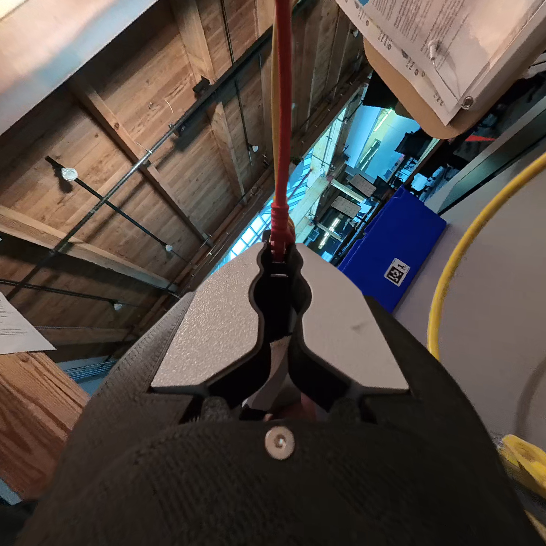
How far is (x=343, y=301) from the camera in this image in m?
0.090

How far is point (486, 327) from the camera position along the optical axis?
0.641 feet

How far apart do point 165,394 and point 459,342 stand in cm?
23.9

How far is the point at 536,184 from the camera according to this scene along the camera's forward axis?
256mm

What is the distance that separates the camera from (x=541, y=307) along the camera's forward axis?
0.161 meters

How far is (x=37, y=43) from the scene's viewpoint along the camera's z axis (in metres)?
1.139

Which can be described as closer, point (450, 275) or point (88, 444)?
point (88, 444)

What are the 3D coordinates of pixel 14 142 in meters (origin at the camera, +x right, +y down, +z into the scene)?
(-2.080, -1.055, 2.093)

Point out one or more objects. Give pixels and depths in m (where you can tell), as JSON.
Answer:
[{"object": "red cord", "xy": [283, 94]}, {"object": "grey table", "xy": [519, 289], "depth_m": 0.189}, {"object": "blue bin", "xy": [393, 250], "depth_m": 0.420}, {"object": "loose yellow cord", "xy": [452, 258]}]

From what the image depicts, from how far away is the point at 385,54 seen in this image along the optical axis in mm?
359

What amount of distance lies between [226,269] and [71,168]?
10.015 feet

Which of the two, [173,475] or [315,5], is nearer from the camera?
[173,475]

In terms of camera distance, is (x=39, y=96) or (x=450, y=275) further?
(x=39, y=96)

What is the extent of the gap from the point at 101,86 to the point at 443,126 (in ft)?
10.162

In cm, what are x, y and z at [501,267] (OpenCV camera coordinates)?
(20.9, -0.6, 22.5)

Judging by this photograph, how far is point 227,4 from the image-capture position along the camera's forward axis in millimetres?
2823

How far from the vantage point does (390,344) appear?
0.245 ft

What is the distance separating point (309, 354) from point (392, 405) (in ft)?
0.075
